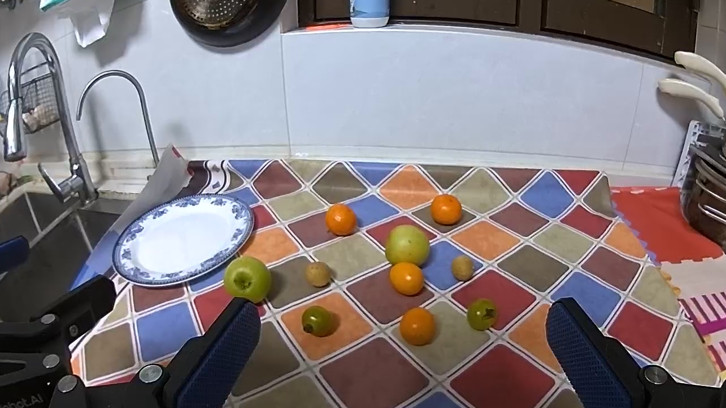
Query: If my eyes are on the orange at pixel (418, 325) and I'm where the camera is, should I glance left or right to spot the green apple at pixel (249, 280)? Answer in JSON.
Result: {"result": "left"}
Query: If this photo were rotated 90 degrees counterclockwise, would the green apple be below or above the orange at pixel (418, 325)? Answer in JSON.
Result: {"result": "below"}
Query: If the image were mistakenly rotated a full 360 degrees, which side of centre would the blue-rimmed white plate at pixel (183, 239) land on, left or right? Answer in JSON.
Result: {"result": "left"}
